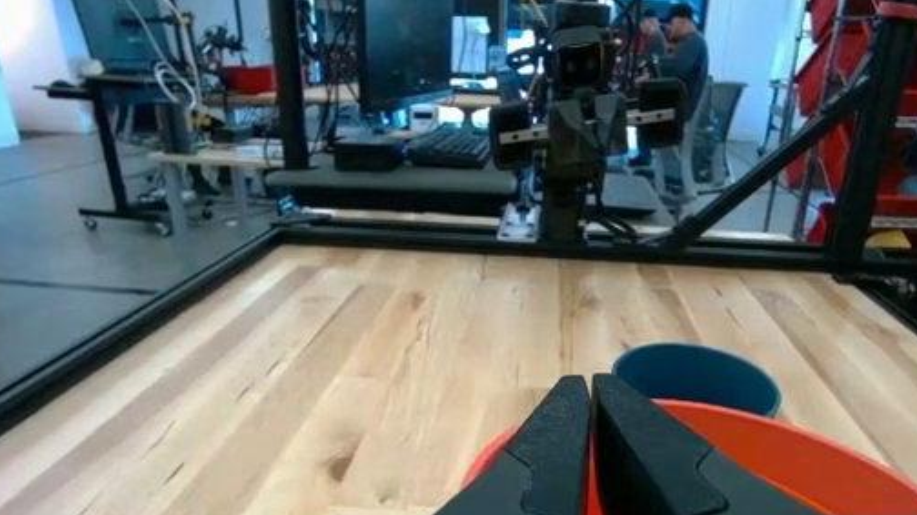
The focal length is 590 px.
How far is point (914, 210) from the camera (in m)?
2.160
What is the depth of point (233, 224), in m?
3.737
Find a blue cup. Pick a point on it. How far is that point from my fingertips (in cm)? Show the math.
Where the fingertips would meet: pixel (593, 404), depth ≈ 11.0 cm
Blue cup: pixel (675, 370), depth ≈ 31.6 cm
Ahead = object depth − fingertip depth = 31.6 − 11.0 = 20.6 cm
Right of the fingertips ≈ 6.4 cm
Down from the fingertips ≈ 1.8 cm
Total distance = √(ahead² + right² + down²) = √(20.6² + 6.4² + 1.8²) = 21.6 cm
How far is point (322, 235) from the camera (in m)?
0.774
